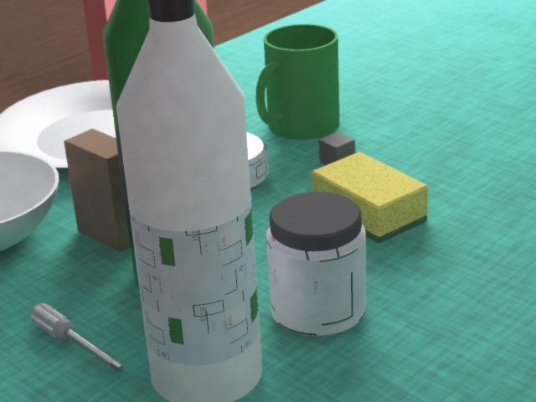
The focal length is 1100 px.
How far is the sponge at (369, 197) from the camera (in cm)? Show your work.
Physical span ≈ 11.5 cm
Endpoints: (315, 170), (421, 223)
Span in the image = √((421 − 315)² + (223 − 170)²) = 119 px
Depth = focal length × physical span ÷ span in the image = 1100 × 11.5 ÷ 119 = 106.3 cm
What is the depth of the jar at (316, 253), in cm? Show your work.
Physical span ≈ 11.8 cm
Endpoints: (316, 192), (316, 337)
Span in the image = 337 − 192 = 145 px
Depth = focal length × physical span ÷ span in the image = 1100 × 11.8 ÷ 145 = 89.5 cm
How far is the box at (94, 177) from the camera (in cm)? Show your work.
Physical span ≈ 10.9 cm
Endpoints: (88, 129), (104, 244)
Span in the image = √((104 − 88)² + (244 − 129)²) = 116 px
Depth = focal length × physical span ÷ span in the image = 1100 × 10.9 ÷ 116 = 103.4 cm
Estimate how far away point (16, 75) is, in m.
3.220
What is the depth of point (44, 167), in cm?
108.6
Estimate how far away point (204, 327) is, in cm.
79.2
